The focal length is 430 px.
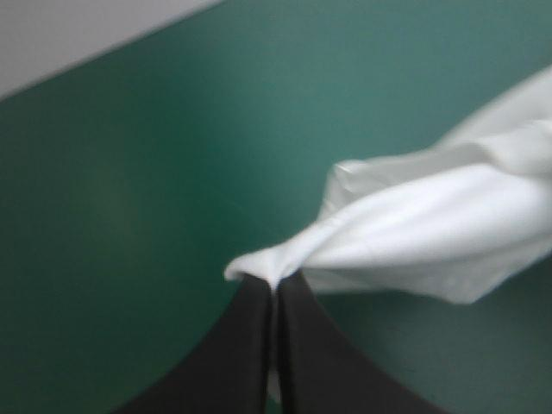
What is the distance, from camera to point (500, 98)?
0.41m

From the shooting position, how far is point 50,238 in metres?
0.48

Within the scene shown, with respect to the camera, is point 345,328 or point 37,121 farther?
point 37,121

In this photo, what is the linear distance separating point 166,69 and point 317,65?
0.583 feet

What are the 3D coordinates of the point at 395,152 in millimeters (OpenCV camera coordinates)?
(123, -34, 429)

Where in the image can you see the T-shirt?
[414,234]

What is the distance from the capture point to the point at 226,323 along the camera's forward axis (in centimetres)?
8.6

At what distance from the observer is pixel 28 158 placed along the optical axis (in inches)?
20.21

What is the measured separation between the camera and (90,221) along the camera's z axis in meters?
0.48

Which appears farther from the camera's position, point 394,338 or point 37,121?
point 37,121

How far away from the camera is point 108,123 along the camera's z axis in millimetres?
504

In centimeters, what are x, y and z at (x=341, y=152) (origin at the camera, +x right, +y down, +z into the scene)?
(7.2, -3.5, 43.9)

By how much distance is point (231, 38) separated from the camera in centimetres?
49.6

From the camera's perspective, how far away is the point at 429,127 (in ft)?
1.41

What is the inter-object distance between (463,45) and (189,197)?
0.33m

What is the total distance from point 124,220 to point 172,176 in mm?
71

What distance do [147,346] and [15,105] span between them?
34.4 centimetres
